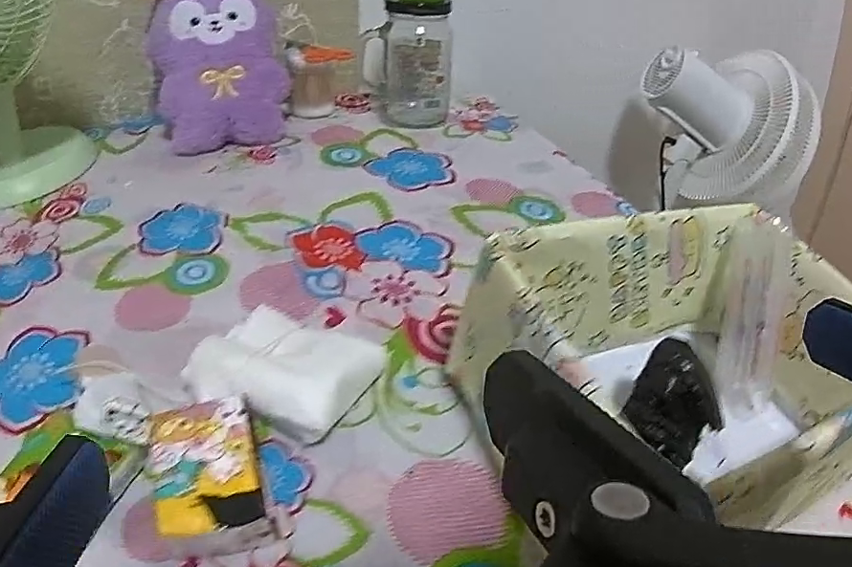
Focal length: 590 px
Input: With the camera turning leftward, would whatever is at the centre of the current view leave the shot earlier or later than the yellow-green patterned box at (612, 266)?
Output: Later.
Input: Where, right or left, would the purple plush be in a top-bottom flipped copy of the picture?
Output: Left.
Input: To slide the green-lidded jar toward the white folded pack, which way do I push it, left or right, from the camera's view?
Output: Left.
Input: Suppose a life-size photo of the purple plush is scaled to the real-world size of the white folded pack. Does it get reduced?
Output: Yes.
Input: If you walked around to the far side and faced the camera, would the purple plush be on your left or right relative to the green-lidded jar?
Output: Right.
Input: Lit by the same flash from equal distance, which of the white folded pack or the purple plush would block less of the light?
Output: The white folded pack.
